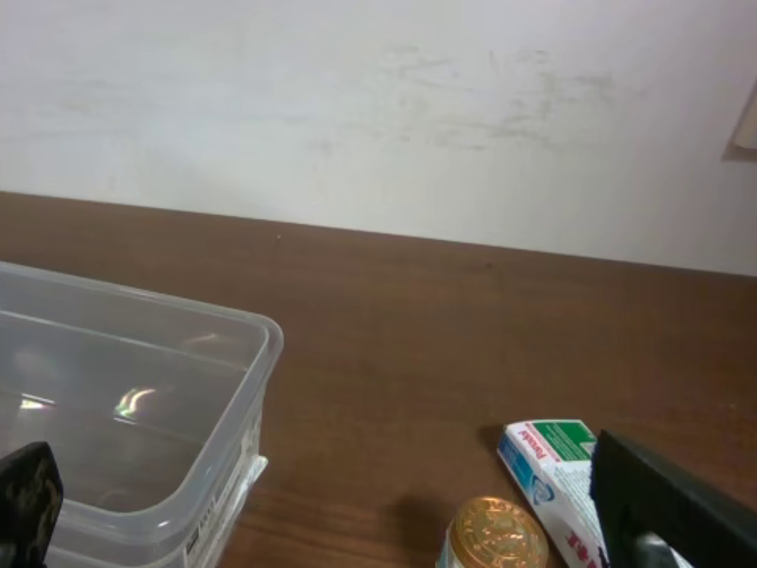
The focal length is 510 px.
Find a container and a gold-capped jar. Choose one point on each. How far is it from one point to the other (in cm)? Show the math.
Container: pixel (117, 371), depth ~ 30.7 cm
Gold-capped jar: pixel (495, 538), depth ~ 21.9 cm
Difference across the image ~ 20.3 cm
Depth difference = 30.7 - 21.9 = 8.8 cm
Total distance = sqrt(difference across the image**2 + depth difference**2) = sqrt(20.3**2 + 8.8**2) = 22.1 cm
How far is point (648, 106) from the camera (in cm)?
52.8
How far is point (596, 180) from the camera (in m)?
0.570
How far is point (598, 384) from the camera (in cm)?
40.1
